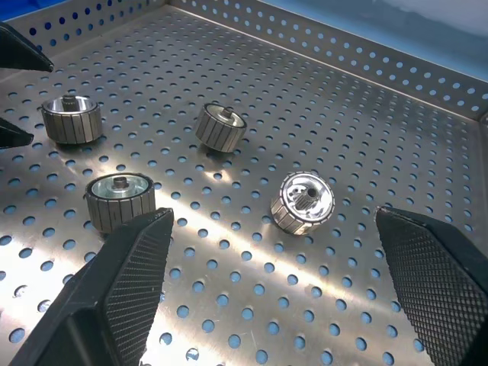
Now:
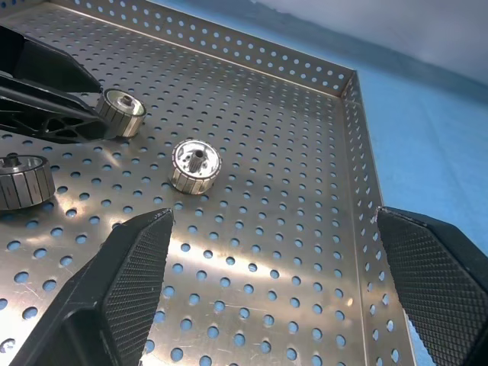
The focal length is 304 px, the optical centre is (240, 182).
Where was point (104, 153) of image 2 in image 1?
[205, 173]
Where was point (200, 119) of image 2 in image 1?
[308, 139]
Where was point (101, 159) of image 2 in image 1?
[202, 180]
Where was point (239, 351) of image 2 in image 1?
out of view
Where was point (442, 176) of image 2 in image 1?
out of view
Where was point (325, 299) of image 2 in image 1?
out of view
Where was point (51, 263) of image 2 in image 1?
hidden
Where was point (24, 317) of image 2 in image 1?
hidden
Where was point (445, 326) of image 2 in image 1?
on the gripper
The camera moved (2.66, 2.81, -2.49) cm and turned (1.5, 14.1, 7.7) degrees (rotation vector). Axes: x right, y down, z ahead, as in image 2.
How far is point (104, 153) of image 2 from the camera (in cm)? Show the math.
Match in image 1: (205, 173)
Lens distortion: small
Corrected for the turn = (205, 173) rotated by (-1.5, -14.1, -7.7) degrees = (125, 191)
Parallax in y = 191 - 153 = 38 px
Pixels from centre = 191 - 182 = 9 px
Depth = (focal length * move down - pixels from centre * move ahead) / parallax = (304 * 2.81 - 9 * (-2.49)) / 38 = (854.24 - (-22.41)) / 38 = 876.65 / 38 = 23.1 cm
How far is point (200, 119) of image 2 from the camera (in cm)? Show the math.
Match in image 1: (308, 139)
Lens distortion: small
Corrected for the turn = (308, 139) rotated by (-1.5, -14.1, -7.7) degrees = (227, 144)
Parallax in x = 227 - 200 = 27 px
Pixels from centre = 227 - 240 = -13 px
Depth = (focal length * move right - pixels from centre * move ahead) / parallax = (304 * 2.66 - (-13) * (-2.49)) / 27 = (808.64 - 32.37) / 27 = 776.27 / 27 = 28.8 cm
